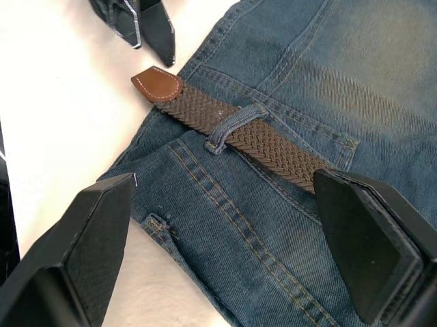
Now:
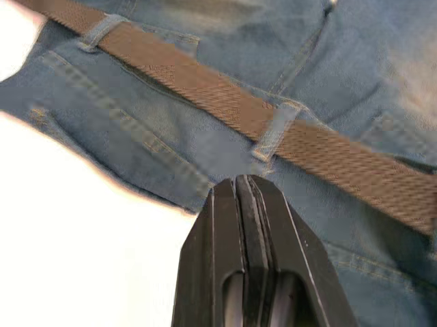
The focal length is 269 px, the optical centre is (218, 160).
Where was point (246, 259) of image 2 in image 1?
on the gripper
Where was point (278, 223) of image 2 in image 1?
on the gripper
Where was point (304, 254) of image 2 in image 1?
on the gripper
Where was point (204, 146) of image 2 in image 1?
hidden
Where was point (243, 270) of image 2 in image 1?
on the gripper
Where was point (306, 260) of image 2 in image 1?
on the gripper
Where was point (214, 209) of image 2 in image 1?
on the gripper
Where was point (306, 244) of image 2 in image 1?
on the gripper
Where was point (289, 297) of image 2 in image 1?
on the gripper
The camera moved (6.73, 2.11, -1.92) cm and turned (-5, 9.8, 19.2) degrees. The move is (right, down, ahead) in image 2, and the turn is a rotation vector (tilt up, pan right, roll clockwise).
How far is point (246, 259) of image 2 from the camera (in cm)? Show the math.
In image 1: it moves with the camera, so can't triangulate
Estimated depth ≈ 5.9 cm
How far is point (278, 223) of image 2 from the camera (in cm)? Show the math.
In image 1: it moves with the camera, so can't triangulate
Estimated depth ≈ 6.6 cm
